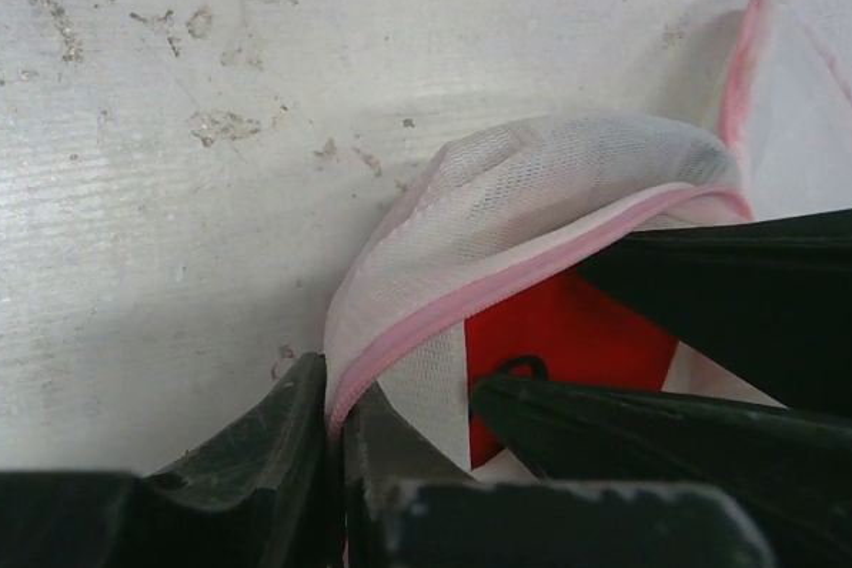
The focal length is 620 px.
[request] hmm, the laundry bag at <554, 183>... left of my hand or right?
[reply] Right.
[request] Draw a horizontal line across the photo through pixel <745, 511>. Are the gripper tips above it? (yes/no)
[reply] Yes.
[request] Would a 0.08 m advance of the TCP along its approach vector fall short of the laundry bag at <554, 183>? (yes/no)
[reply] No.
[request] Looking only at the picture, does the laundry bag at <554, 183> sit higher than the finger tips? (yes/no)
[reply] Yes.
